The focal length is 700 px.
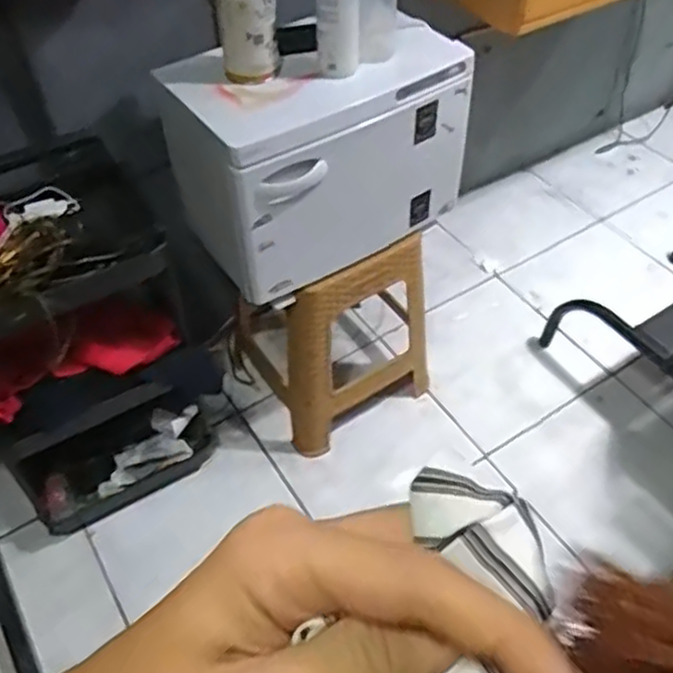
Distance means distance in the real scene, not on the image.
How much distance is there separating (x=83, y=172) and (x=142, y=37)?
249mm

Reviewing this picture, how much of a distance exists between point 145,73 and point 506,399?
3.516 feet

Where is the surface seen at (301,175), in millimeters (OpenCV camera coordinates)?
(-52, -244, 1041)

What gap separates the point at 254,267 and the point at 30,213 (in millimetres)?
373

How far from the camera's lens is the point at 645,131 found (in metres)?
2.298

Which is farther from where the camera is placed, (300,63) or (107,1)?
(300,63)

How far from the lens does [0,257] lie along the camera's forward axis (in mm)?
1019

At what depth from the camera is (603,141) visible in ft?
7.480

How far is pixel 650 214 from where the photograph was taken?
212.9 cm

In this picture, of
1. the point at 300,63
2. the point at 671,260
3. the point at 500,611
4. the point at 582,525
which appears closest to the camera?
the point at 500,611

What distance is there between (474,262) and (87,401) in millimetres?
1129

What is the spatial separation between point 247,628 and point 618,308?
1726mm

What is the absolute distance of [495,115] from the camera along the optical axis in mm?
1948

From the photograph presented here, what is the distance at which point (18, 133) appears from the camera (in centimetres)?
121.1

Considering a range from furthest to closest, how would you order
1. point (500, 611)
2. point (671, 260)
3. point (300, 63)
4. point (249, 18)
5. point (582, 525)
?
1. point (671, 260)
2. point (582, 525)
3. point (300, 63)
4. point (249, 18)
5. point (500, 611)

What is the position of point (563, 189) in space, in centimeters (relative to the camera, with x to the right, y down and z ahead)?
(70.3, -45.5, 216.8)

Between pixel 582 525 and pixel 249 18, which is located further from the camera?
pixel 582 525

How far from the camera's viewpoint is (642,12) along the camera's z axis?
1.967 meters

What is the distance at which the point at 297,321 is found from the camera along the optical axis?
126.9cm

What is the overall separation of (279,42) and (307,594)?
3.520 feet

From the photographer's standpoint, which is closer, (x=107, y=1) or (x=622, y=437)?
(x=107, y=1)

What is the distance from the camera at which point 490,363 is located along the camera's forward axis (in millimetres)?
1707

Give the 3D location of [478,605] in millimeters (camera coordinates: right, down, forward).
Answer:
(31, 59, 156)
